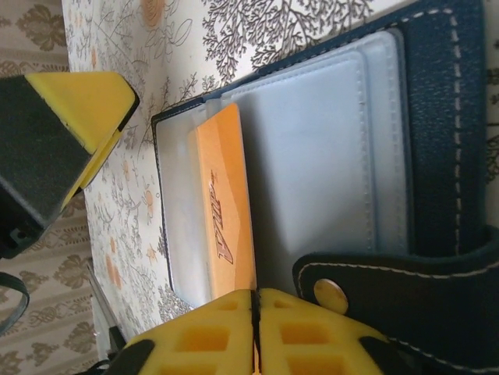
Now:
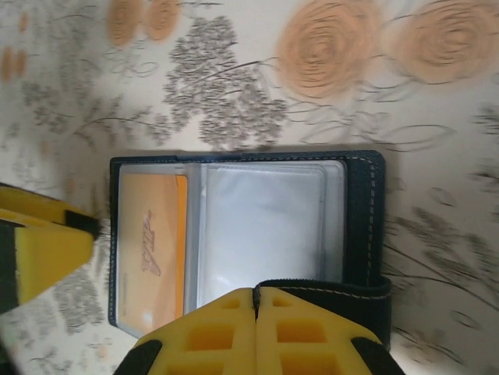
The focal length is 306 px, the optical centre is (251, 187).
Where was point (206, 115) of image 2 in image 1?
[255, 46]
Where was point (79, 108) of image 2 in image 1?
[140, 113]
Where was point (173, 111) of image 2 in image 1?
[218, 64]
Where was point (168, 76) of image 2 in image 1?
[203, 25]
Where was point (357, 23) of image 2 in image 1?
out of view
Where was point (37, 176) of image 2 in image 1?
[126, 198]
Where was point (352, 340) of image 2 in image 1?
on the gripper
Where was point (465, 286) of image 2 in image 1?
out of view
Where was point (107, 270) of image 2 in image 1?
hidden
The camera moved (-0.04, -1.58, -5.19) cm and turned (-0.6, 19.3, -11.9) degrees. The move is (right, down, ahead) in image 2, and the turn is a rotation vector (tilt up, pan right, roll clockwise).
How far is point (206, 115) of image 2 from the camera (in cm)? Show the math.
Match in image 1: (255, 46)
Lens distortion: small
Corrected for the turn = (255, 46) rotated by (0.6, -19.3, 11.9) degrees = (181, 30)
Disparity in y = 30 - 115 = -85 px
Pixels from centre = 30 - 187 = -157 px
Depth = (focal length * move down - pixels from centre * move ahead) / disparity = (306 * (-1.58) - (-157) * (-5.19)) / (-85) = (-483.48 - 814.83) / (-85) = -1298.31 / (-85) = 15.3 cm
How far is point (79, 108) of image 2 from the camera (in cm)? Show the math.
Match in image 1: (140, 113)
Lens distortion: small
Corrected for the turn = (140, 113) rotated by (0.6, -19.3, 11.9) degrees = (25, 56)
Disparity in x = 25 - 79 = -54 px
Pixels from centre = 25 - 251 = -226 px
Depth = (focal length * move right - pixels from centre * move ahead) / disparity = (306 * (-0.04) - (-226) * (-5.19)) / (-54) = (-12.24 - 1172.94) / (-54) = -1185.18 / (-54) = 21.9 cm
